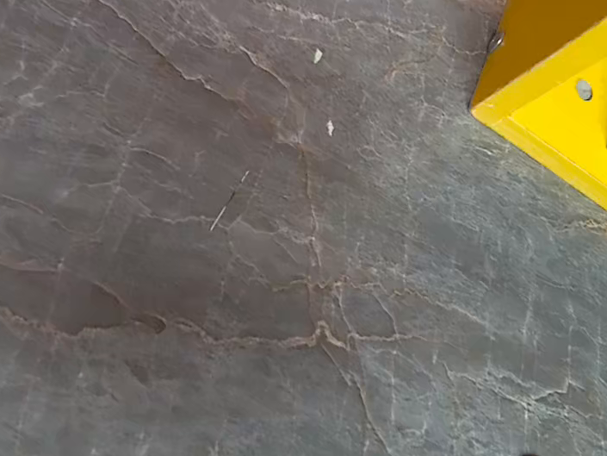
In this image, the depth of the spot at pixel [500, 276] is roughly 24.3 cm.
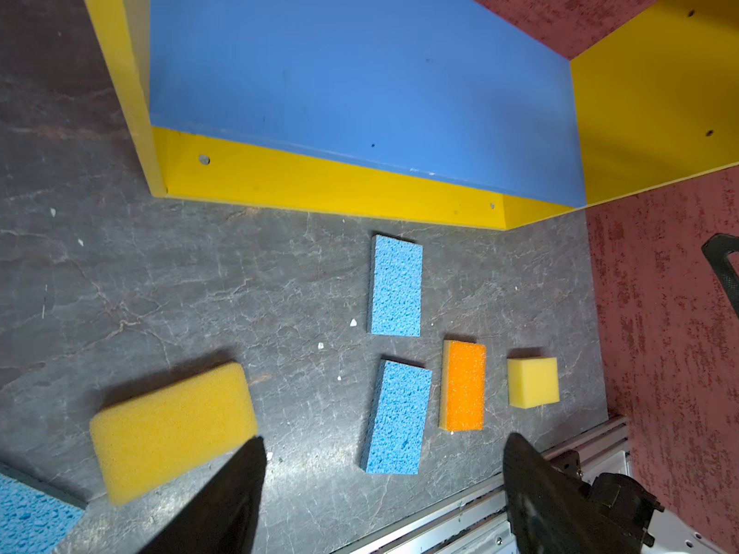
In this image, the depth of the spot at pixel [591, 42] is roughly 60.6 cm.
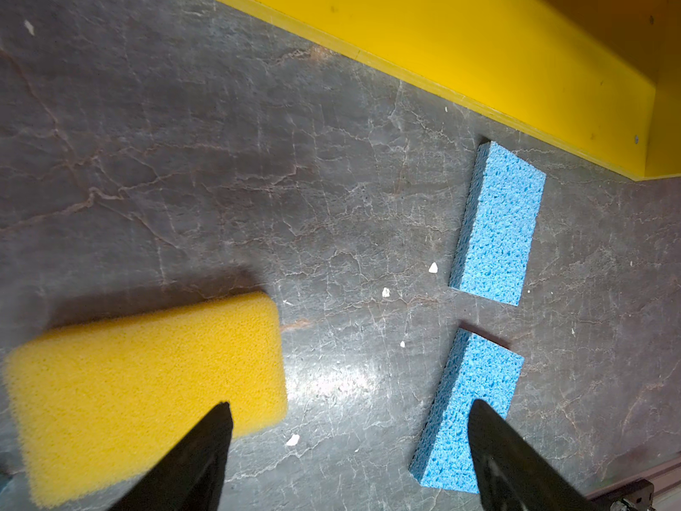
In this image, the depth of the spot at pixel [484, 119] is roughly 24.7 cm.
